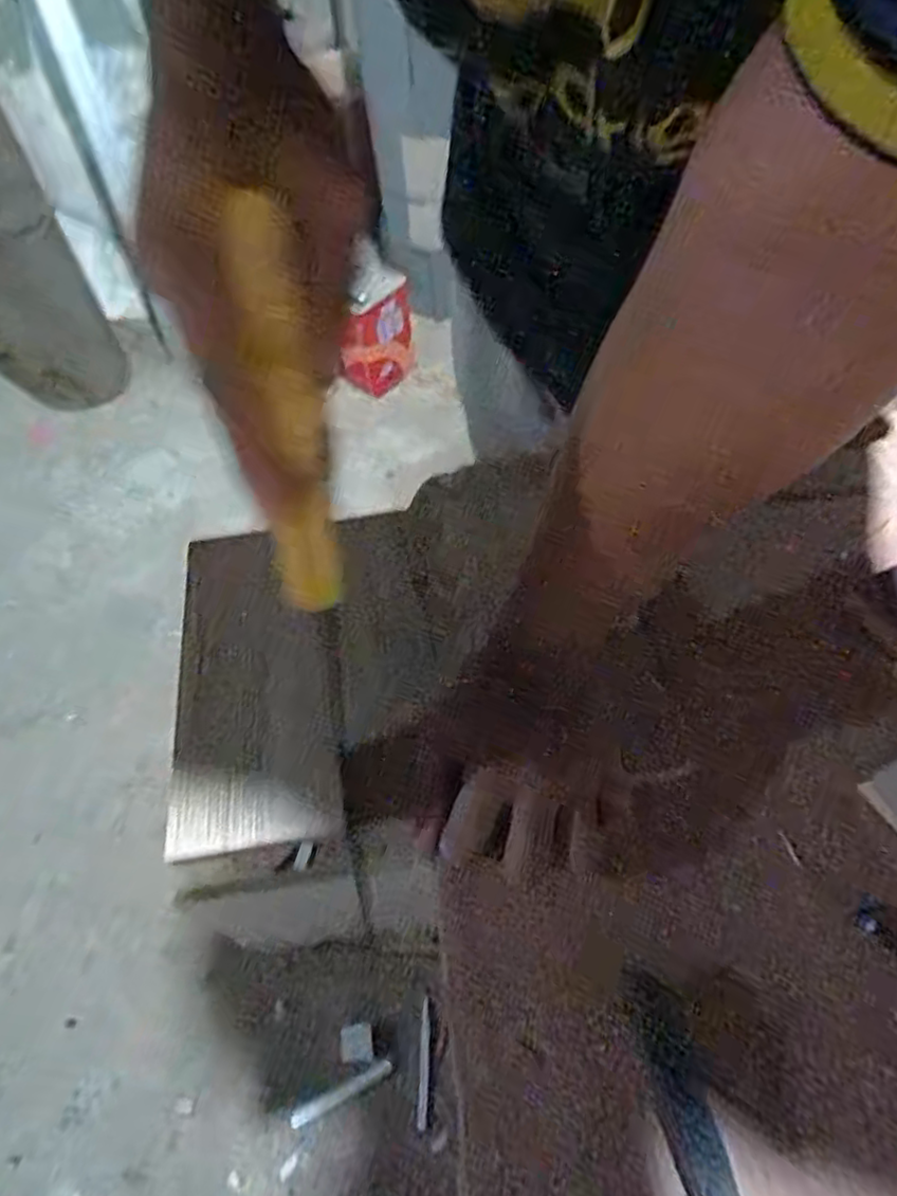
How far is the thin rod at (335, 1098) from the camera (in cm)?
92.5
